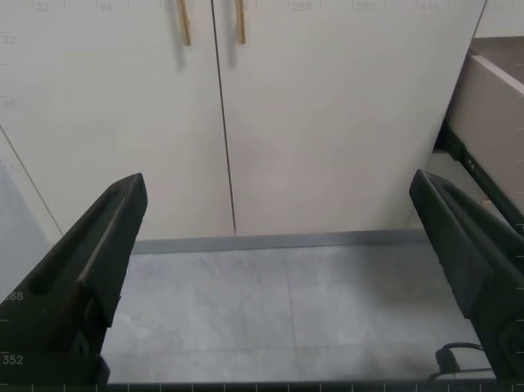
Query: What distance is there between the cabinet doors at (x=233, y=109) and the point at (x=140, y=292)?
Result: Around 51.0 cm.
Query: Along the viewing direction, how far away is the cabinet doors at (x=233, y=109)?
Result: Roughly 61.3 cm.
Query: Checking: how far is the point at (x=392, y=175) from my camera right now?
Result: Maybe 73.7 cm.
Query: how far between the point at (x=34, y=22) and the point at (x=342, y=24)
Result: Estimated: 44.4 cm.
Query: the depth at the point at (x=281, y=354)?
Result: I'd estimate 74.6 cm.
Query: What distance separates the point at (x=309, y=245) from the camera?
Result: Somewhere near 94.1 cm.
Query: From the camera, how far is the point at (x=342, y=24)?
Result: Approximately 53.5 cm.
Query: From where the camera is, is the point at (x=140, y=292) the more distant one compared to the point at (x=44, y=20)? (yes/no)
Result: Yes
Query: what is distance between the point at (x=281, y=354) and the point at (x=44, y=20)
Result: It's about 72.4 cm.
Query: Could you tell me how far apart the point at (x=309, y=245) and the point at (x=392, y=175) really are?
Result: It comes to 30.5 cm.
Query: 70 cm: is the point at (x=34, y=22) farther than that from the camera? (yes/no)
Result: No
